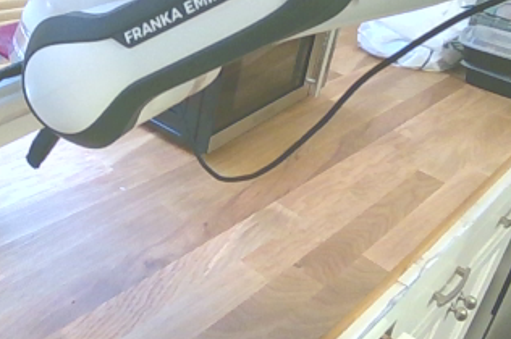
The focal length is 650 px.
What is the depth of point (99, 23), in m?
0.42
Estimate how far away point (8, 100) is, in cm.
56.6
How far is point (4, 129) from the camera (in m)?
0.60
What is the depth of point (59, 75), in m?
0.43
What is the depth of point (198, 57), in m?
0.40
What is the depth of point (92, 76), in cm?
42.6
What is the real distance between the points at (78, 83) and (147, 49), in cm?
5.7
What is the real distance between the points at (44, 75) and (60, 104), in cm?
2.3
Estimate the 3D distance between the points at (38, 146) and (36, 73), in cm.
30.4
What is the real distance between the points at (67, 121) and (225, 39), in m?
0.13
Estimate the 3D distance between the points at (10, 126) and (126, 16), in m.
0.24
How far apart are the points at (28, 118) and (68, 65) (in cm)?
20.7
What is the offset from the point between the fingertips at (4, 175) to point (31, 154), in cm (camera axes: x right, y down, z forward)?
2.4, -2.1, 2.6
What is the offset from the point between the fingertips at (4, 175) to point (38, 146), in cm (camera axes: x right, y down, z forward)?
3.4, -3.1, 1.6
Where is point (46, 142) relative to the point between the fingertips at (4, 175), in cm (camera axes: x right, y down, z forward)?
4.5, -3.5, 0.6
